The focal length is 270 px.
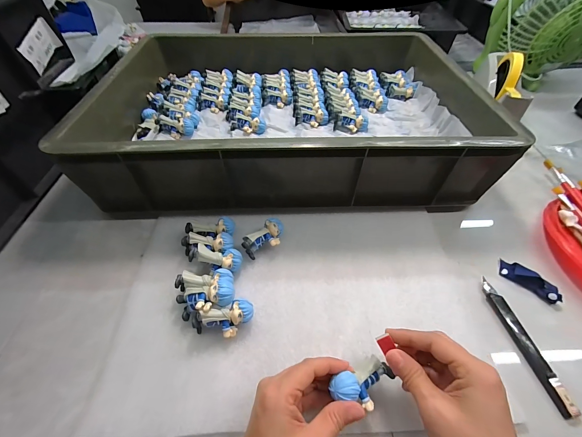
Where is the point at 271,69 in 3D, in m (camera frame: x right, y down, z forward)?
(-0.044, -0.344, 0.624)

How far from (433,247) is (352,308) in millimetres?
154

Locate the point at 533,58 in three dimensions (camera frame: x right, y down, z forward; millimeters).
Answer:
(547, -361, 608)

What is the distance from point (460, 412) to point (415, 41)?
0.669 m

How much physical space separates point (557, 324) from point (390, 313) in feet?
0.628

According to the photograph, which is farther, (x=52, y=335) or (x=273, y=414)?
(x=52, y=335)

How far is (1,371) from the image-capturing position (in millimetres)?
283

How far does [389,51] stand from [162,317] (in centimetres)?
68.3

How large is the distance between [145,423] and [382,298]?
27.2 cm

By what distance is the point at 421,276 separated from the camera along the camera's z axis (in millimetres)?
346

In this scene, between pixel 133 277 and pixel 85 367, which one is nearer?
pixel 85 367

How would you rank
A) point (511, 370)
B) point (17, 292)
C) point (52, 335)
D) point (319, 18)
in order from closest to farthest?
point (511, 370), point (52, 335), point (17, 292), point (319, 18)

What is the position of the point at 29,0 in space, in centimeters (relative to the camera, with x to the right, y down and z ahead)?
(-36.2, -30.2, 37.2)

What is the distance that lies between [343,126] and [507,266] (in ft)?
1.089

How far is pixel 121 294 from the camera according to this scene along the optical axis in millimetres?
330

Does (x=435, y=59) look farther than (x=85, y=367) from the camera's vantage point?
Yes

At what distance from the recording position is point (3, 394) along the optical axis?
10.70 inches

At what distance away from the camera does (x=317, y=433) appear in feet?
0.676

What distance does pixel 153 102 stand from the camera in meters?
0.517

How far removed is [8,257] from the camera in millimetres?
364

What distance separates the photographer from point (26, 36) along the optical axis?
1.228 feet

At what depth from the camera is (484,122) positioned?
1.269 ft

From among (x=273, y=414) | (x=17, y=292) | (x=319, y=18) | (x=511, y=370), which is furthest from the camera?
(x=319, y=18)
